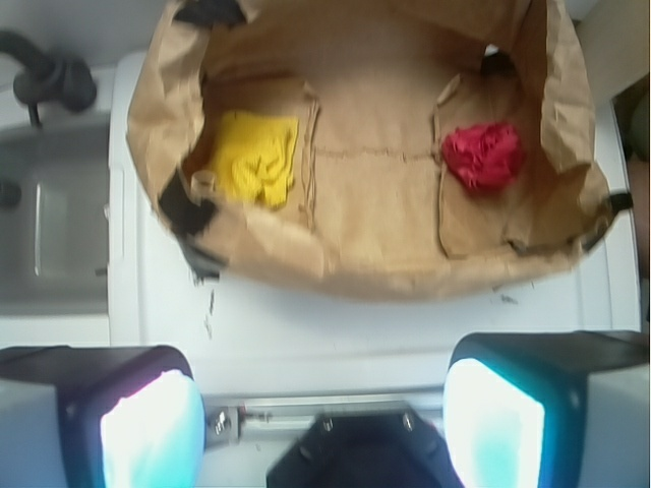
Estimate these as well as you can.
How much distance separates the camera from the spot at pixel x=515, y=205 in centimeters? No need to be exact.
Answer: 26 centimeters
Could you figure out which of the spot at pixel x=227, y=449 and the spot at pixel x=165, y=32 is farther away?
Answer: the spot at pixel x=227, y=449
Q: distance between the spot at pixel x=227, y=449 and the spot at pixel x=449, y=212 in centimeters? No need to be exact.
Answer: 26 centimeters
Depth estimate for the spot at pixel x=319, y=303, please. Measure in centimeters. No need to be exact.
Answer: 27 centimeters
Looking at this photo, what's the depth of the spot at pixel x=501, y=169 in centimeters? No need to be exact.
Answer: 24 centimeters
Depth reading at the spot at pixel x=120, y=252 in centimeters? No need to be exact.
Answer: 28 centimeters
